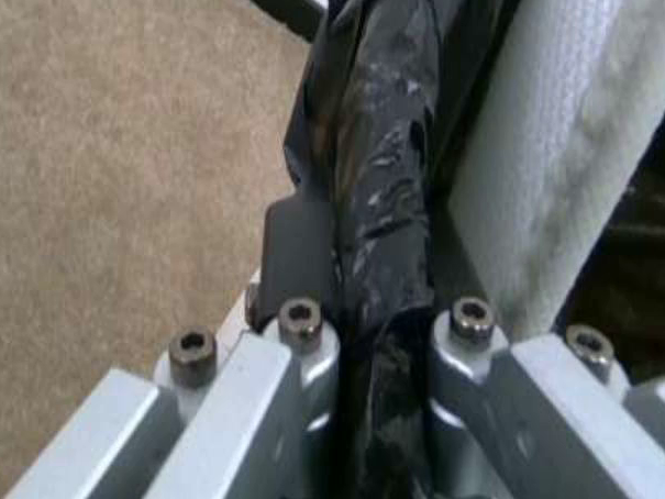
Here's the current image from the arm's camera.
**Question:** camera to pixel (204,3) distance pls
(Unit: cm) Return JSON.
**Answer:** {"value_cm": 69.5}

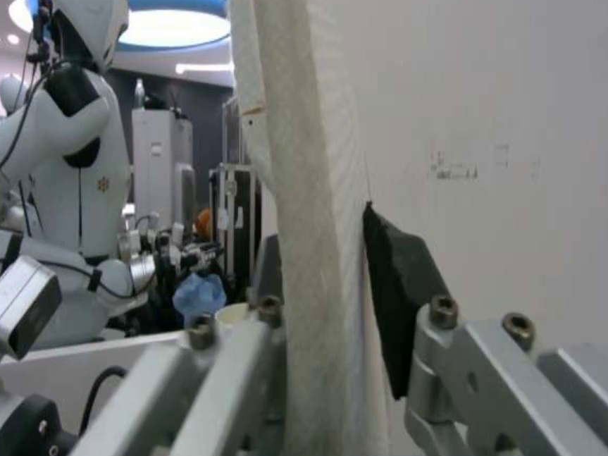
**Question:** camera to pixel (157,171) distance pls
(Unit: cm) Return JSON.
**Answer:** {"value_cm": 230.8}

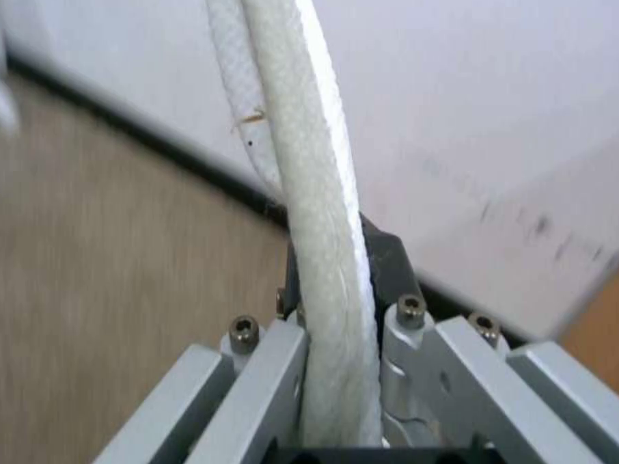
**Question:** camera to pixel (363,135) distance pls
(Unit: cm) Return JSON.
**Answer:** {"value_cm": 41.6}

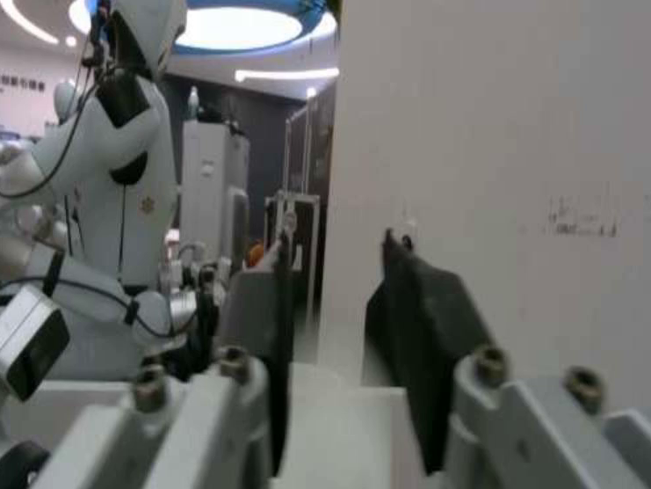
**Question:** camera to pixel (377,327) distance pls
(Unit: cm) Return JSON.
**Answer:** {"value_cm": 115.3}

